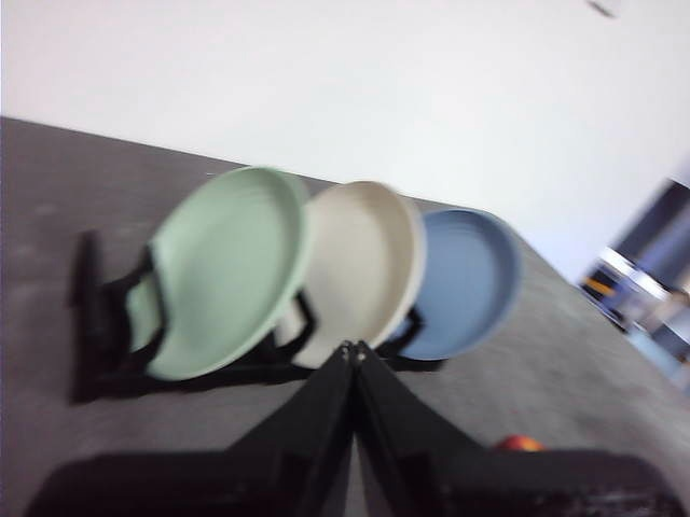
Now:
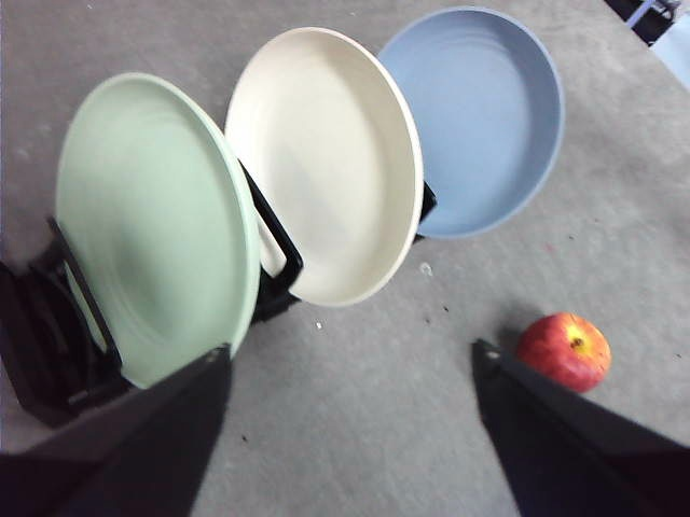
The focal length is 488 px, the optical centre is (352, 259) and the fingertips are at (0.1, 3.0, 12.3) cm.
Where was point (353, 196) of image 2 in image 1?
[364, 291]
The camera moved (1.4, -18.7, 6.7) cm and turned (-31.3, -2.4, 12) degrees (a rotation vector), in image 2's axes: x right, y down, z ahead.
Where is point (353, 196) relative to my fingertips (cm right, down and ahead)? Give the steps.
In image 1: (364, 291)
Lens distortion: small
Without the rotation = (364, 291) rotated by (31.3, 2.4, -12) degrees = (364, 0)
Shift in y = 0 - 196 = -196 px
Pixels from centre = 0 - 259 = -259 px
Depth = (focal length * move down - pixels from centre * move ahead) / shift = (488 * (-18.7) - (-259) * 6.7) / (-196) = (-9125.6 - (-1735.3)) / (-196) = -7390.3 / (-196) = 37.7 cm
Right of the camera = (x - centre x) * depth / focal length = (353 - 352) * 37.7 / 488 = 0.1 cm
Down from the camera = (y - centre y) * depth / focal length = (196 - 259) * 37.7 / 488 = -4.9 cm
Offset = (right, down, depth) - fingertips = (0.1, -4.9, 37.7) - (0.1, 3.0, 12.3) = (0.0, -7.9, 25.4) cm
Between the fingers? no
